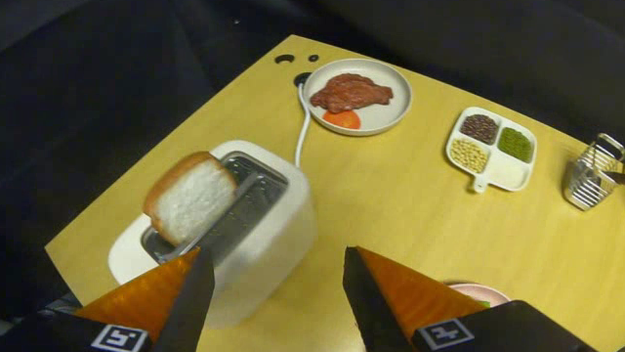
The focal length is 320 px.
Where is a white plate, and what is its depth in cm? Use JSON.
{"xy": [392, 110], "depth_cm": 55.4}
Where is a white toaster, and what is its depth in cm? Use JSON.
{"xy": [271, 236], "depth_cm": 26.7}
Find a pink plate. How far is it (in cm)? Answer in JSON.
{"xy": [485, 291], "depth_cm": 28.6}
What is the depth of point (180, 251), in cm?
24.9
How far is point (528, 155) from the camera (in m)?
0.423
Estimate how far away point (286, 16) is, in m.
0.791
